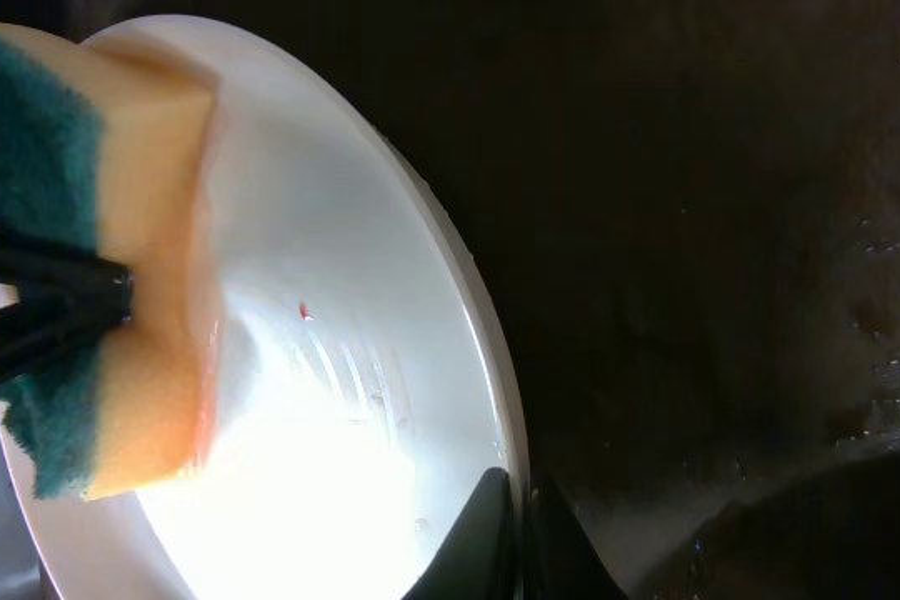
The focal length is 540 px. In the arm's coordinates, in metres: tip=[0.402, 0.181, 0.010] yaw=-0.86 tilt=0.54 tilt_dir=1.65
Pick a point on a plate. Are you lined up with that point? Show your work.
Plate: at (367, 424)
Spot straight below the gripper: (547, 465)
Error right in the image: about -0.043 m
Error up in the image: about 0.002 m
Image right, in the arm's axes = (cos(yaw), sin(yaw)) = (cos(-0.86), sin(-0.86)) = (0.652, -0.758)
Image up, in the arm's axes = (-sin(yaw), cos(yaw)) = (0.758, 0.652)
Move = error right * image right + error up * image up = -0.043 * (0.652, -0.758) + 0.002 * (0.758, 0.652) = (-0.027, 0.034) m
Target = tip + move = (0.402, 0.181) + (-0.027, 0.034) = (0.375, 0.215) m
Length of the move = sqrt((-0.027)^2 + 0.034^2) = 0.043 m
Lined up (within 0.02 m)? 0.043 >= 0.02, so no
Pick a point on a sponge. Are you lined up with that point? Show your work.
Sponge: at (97, 117)
Spot straight below the gripper: (547, 465)
Error right in the image: about -0.088 m
Error up in the image: about 0.069 m
Image right, in the arm's axes = (cos(yaw), sin(yaw)) = (cos(-0.86), sin(-0.86)) = (0.652, -0.758)
Image up, in the arm's axes = (-sin(yaw), cos(yaw)) = (0.758, 0.652)
Move = error right * image right + error up * image up = -0.088 * (0.652, -0.758) + 0.069 * (0.758, 0.652) = (-0.005, 0.112) m
Target = tip + move = (0.402, 0.181) + (-0.005, 0.112) = (0.397, 0.293) m
Length of the move = sqrt((-0.005)^2 + 0.112^2) = 0.112 m
Lined up (within 0.02 m)? 0.112 >= 0.02, so no
